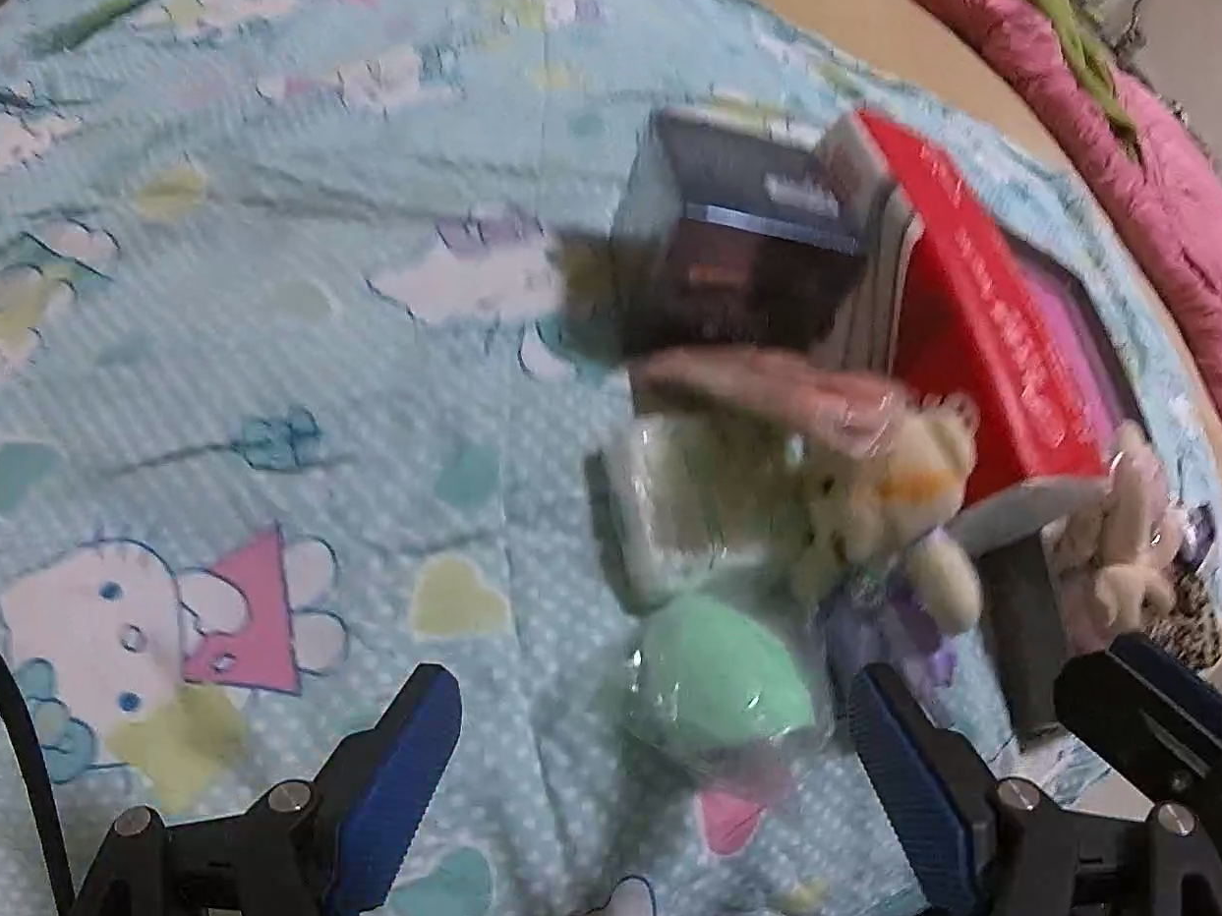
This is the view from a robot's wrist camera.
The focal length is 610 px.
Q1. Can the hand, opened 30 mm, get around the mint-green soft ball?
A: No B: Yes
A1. A

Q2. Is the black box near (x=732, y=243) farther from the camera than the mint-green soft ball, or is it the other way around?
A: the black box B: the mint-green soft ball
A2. A

